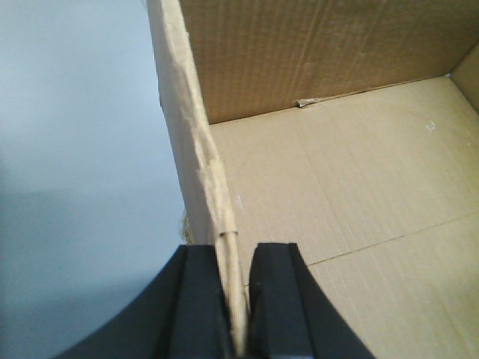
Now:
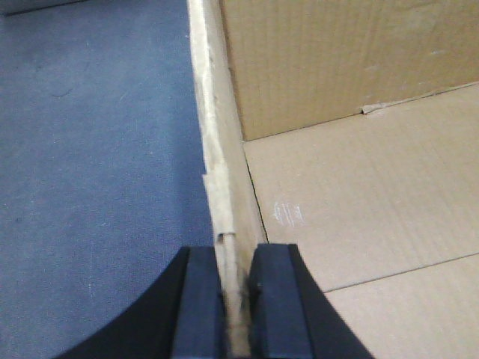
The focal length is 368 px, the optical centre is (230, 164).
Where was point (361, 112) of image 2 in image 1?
[297, 105]
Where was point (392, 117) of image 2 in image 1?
[324, 109]
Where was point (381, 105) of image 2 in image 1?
[315, 100]
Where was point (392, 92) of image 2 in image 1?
[325, 85]
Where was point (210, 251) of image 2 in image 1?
on the gripper
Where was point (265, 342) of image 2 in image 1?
on the gripper
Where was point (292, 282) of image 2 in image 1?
on the gripper
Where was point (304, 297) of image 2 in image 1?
on the gripper
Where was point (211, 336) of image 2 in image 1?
on the gripper
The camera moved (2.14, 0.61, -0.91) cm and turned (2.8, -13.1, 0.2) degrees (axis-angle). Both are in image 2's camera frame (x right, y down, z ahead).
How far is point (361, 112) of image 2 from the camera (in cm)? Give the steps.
In image 1: (297, 105)
Lens distortion: small
Corrected for the turn = (297, 105) rotated by (-2.8, 13.1, -0.2) degrees = (388, 119)
Parallax in x = 388 - 361 = 27 px
Pixels from centre = 388 - 230 = 158 px
Depth = (focal length * move right - pixels from centre * move ahead) / parallax = (368 * 2.14 - 158 * (-0.91)) / 27 = (787.52 - (-143.78)) / 27 = 931.3 / 27 = 34.5 cm
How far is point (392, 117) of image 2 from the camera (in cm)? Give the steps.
In image 1: (324, 109)
Lens distortion: small
Corrected for the turn = (324, 109) rotated by (-2.8, 13.1, -0.2) degrees = (420, 123)
Parallax in x = 420 - 392 = 28 px
Pixels from centre = 420 - 230 = 190 px
Depth = (focal length * move right - pixels from centre * move ahead) / parallax = (368 * 2.14 - 190 * (-0.91)) / 28 = (787.52 - (-172.9)) / 28 = 960.42 / 28 = 34.3 cm
